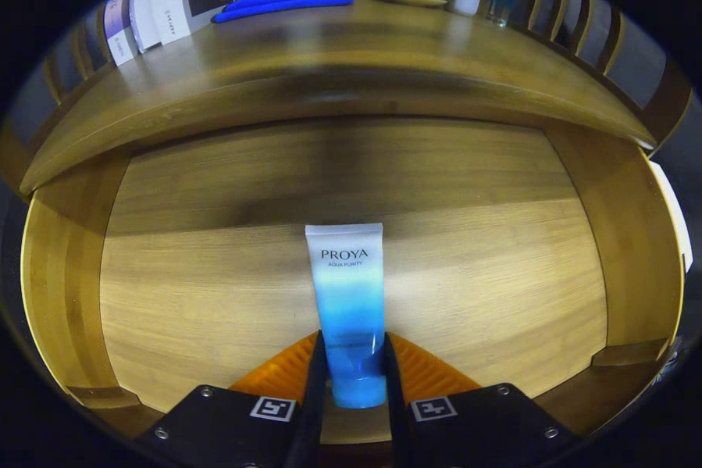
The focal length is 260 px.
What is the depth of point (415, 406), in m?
0.06
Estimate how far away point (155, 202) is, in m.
0.17
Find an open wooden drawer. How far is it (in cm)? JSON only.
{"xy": [197, 281], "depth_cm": 15.4}
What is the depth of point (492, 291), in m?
0.16
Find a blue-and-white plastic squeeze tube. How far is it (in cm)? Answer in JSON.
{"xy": [348, 305], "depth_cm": 12.2}
